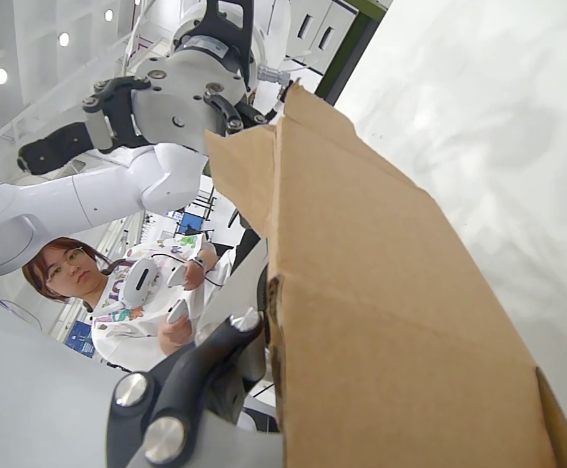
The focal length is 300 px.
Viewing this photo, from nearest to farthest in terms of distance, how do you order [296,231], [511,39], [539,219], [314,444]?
[314,444], [296,231], [539,219], [511,39]

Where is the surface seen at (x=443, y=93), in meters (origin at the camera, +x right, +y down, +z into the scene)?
(0.154, -0.137, 0.273)

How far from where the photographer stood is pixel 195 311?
0.87 metres

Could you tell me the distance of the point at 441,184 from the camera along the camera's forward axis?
251 mm

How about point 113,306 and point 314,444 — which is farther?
point 113,306

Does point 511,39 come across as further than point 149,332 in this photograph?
No

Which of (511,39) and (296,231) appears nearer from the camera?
(296,231)

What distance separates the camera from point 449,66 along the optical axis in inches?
10.70

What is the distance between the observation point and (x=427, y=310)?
2.67 inches

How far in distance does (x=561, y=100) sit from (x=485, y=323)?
185 millimetres

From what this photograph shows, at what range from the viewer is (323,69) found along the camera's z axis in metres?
1.35

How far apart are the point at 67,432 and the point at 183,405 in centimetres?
42.4

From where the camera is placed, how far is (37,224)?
0.47m

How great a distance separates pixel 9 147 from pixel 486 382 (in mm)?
5537

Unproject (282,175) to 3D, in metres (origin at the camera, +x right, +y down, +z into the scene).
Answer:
(0.000, -0.017, 0.081)

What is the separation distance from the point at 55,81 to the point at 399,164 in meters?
5.84

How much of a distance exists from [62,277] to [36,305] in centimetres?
417.2

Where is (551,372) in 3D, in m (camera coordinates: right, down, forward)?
(0.140, 0.072, 0.141)

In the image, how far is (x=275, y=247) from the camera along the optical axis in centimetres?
6.2

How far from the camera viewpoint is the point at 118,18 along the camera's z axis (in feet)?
16.38

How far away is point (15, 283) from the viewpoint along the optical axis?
381.0 centimetres

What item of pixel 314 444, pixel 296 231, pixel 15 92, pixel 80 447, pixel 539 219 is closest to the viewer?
pixel 314 444

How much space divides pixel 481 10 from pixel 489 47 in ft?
0.16
